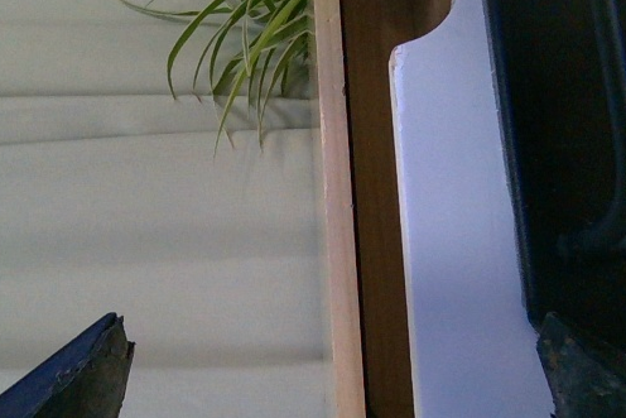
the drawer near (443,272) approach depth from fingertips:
20 millimeters
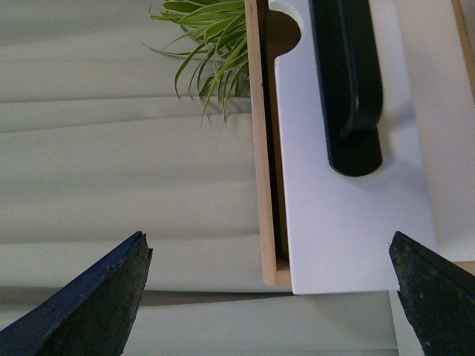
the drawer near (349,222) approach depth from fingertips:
48 millimeters
